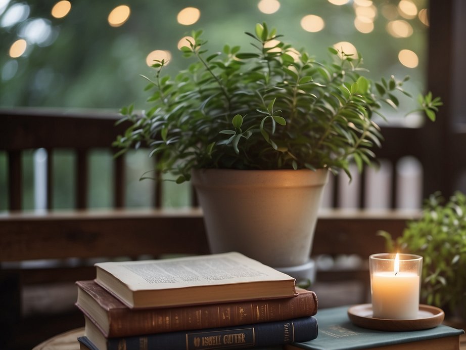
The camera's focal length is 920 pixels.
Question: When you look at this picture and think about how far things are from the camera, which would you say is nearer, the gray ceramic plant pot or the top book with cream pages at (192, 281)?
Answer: the top book with cream pages

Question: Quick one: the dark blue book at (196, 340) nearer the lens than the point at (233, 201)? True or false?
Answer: true

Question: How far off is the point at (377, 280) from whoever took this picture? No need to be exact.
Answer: roughly 40 in

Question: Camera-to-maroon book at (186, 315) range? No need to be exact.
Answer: roughly 36 in

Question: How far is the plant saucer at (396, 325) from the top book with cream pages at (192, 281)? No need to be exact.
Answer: roughly 9 in

